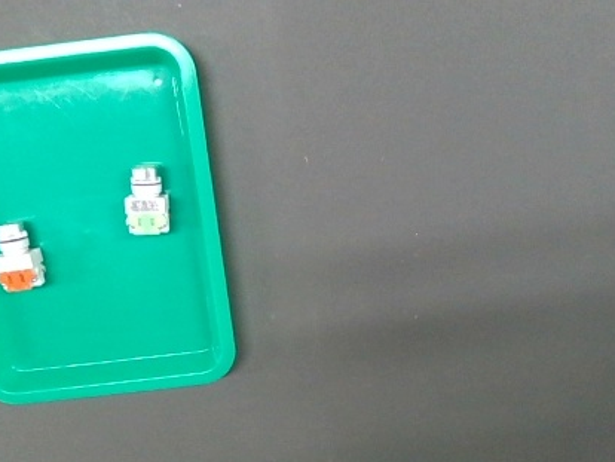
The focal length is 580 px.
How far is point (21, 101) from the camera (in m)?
0.52
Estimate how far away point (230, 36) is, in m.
0.51
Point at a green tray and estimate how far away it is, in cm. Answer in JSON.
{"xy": [30, 135], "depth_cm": 53.4}
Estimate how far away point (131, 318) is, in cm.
58.8
